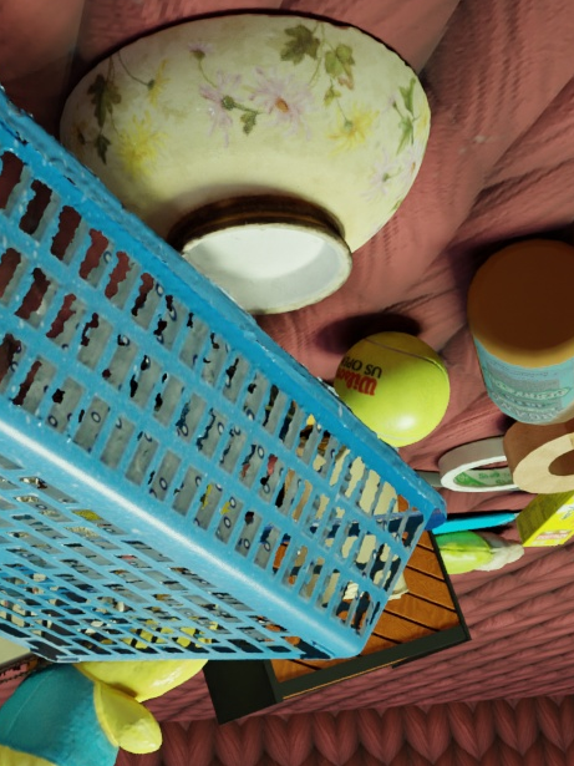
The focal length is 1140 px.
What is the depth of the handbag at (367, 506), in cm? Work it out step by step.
Edges: (354, 458), (389, 600)
Physical size ≈ 9.9 cm
Size in the image = √((389 − 354)² + (600 − 458)²) = 146 px
Depth = focal length × physical size ÷ size in the image = 1140 × 9.9 ÷ 146 = 77.3 cm
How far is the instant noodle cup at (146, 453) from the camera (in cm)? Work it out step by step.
Edges: (75, 512), (241, 431)
Physical size ≈ 11.5 cm
Size in the image = √((241 − 75)² + (512 − 431)²) = 185 px
Depth = focal length × physical size ÷ size in the image = 1140 × 11.5 ÷ 185 = 70.9 cm
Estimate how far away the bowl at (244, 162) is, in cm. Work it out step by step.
Edges: (102, 57), (350, 275)
Physical size ≈ 12.7 cm
Size in the image = √((350 − 102)² + (275 − 57)²) = 330 px
Depth = focal length × physical size ÷ size in the image = 1140 × 12.7 ÷ 330 = 43.9 cm
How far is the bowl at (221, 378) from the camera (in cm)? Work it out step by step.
Edges: (127, 396), (292, 397)
Physical size ≈ 9.1 cm
Size in the image = √((292 − 127)² + (397 − 396)²) = 165 px
Depth = focal length × physical size ÷ size in the image = 1140 × 9.1 ÷ 165 = 62.9 cm
